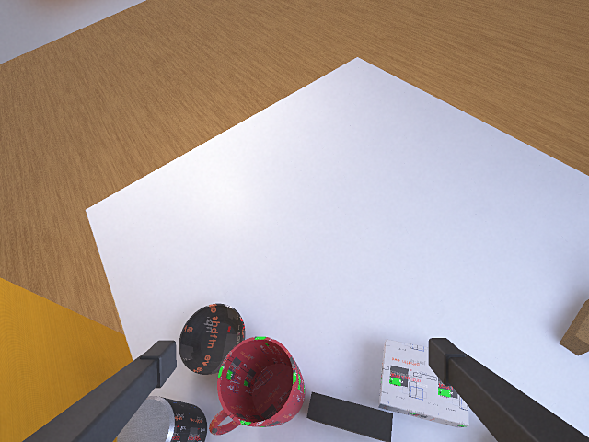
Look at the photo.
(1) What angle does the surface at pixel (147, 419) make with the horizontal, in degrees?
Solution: approx. 0 deg
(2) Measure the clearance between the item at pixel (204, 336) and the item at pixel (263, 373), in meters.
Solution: approx. 0.027 m
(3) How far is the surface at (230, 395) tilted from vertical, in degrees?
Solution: approx. 2 deg
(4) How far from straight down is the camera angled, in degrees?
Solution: approx. 36 deg
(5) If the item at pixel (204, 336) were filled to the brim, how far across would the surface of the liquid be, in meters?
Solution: approx. 0.105 m
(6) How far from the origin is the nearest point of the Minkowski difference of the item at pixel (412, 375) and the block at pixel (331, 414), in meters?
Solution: approx. 0.007 m
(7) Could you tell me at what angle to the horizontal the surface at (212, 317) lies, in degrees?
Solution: approx. 48 deg
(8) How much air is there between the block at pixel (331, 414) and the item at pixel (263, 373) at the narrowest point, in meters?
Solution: approx. 0.012 m
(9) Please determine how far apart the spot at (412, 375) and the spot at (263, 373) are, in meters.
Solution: approx. 0.220 m
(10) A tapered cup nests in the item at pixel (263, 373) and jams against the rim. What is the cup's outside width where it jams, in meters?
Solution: approx. 0.091 m
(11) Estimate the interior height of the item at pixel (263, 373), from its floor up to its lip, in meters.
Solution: approx. 0.117 m
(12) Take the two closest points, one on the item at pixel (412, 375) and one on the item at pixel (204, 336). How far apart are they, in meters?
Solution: approx. 0.209 m
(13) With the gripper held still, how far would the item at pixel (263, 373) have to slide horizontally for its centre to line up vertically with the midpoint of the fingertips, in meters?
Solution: approx. 0.104 m
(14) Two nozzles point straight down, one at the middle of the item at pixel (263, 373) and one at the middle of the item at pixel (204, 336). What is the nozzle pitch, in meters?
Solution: approx. 0.127 m
